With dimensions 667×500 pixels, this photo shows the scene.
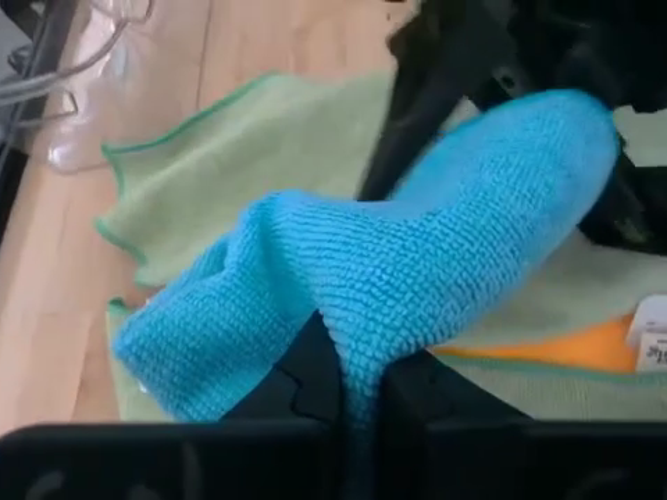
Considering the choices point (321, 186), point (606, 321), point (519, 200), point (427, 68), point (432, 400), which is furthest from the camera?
point (321, 186)

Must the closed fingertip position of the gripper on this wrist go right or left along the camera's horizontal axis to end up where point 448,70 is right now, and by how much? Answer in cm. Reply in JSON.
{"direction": "right", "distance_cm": 3.5}

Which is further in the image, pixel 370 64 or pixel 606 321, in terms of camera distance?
pixel 370 64

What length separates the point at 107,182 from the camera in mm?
360

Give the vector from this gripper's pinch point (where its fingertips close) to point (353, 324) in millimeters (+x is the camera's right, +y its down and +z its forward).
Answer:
(1, -6, -26)

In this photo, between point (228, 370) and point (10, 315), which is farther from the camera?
point (10, 315)

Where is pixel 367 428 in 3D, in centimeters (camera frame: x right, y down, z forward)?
(0.6, 3.1, 7.8)

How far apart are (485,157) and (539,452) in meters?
0.093

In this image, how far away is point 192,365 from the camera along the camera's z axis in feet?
0.346

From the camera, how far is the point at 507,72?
163 millimetres

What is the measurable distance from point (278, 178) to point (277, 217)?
200mm

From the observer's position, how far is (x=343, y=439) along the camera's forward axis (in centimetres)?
7.5

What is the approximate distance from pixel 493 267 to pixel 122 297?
28.6 cm

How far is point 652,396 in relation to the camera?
0.672 feet

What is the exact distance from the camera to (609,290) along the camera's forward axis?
21.2 cm

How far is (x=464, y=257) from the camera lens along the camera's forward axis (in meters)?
0.094

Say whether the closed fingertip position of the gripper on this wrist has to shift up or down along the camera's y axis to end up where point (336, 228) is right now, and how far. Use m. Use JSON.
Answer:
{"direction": "up", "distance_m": 0.025}

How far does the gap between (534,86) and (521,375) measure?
0.443ft

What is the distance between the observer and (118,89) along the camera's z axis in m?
0.399

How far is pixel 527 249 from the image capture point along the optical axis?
0.102 meters

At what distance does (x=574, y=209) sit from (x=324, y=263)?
0.067 meters

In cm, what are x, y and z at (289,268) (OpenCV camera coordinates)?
(-1.0, 0.4, 10.5)

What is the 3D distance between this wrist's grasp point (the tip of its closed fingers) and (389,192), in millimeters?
66

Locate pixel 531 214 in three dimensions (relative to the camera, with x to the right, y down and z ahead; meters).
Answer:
(0.045, -0.008, 0.105)

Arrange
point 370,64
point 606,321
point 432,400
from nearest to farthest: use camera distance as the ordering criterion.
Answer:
1. point 432,400
2. point 606,321
3. point 370,64

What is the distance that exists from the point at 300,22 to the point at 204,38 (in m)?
0.091

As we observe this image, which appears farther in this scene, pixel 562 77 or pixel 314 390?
pixel 562 77
